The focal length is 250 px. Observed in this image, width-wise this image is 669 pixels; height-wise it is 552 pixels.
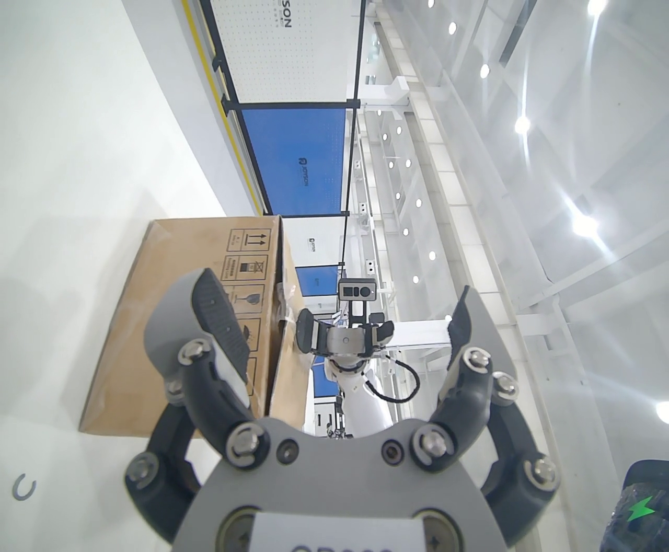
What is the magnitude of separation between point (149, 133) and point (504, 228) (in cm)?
589.3

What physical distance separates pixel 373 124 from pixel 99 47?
32.634 ft

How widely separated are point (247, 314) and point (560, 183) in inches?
217.16

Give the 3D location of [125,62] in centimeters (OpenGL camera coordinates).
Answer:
(-24.3, 24.0, -25.4)

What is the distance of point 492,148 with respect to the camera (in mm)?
5188

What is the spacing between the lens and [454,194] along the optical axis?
562.3cm

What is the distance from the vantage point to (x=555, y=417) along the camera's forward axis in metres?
4.002

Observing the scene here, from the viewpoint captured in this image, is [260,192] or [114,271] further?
[260,192]

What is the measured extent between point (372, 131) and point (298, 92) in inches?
301.78

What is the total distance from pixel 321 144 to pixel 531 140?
438.0cm

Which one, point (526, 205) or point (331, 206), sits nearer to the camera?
point (331, 206)

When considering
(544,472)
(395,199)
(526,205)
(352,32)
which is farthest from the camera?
(395,199)

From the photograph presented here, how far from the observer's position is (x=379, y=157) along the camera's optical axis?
332.65 inches

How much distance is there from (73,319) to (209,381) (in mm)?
235

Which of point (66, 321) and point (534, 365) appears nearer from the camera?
point (66, 321)

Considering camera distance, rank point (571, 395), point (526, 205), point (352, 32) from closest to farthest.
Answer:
point (352, 32)
point (571, 395)
point (526, 205)

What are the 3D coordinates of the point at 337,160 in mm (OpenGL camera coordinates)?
(-34, 1194, -2558)

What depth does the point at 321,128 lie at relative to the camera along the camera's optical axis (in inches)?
89.13

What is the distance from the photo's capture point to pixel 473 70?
5.431 m

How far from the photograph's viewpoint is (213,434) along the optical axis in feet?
0.211

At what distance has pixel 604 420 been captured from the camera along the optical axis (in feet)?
10.909

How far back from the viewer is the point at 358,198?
7.833 meters

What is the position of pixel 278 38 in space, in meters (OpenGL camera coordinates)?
(-0.445, 1.678, -1.670)
